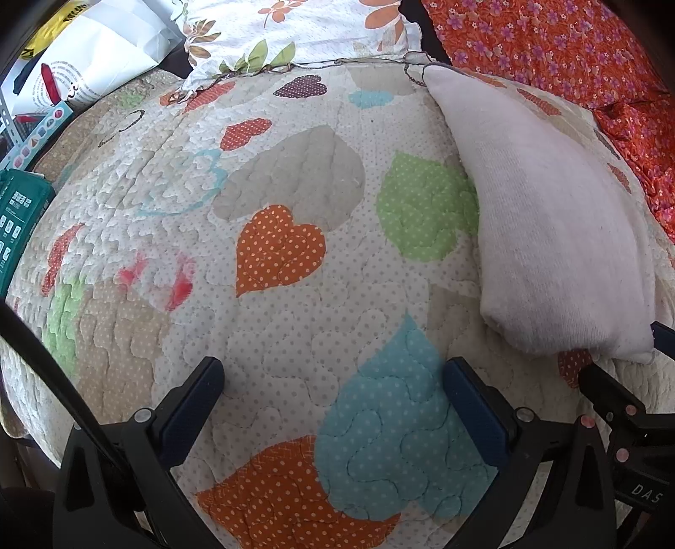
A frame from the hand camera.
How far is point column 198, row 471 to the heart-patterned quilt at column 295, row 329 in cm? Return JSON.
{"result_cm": 8.8}
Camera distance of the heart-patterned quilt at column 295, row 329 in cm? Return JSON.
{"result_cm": 12.0}
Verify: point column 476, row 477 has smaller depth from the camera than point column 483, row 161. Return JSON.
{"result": true}
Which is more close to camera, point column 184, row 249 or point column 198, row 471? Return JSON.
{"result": "point column 198, row 471"}
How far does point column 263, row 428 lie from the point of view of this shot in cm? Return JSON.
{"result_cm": 9.8}
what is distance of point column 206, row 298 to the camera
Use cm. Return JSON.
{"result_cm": 13.1}
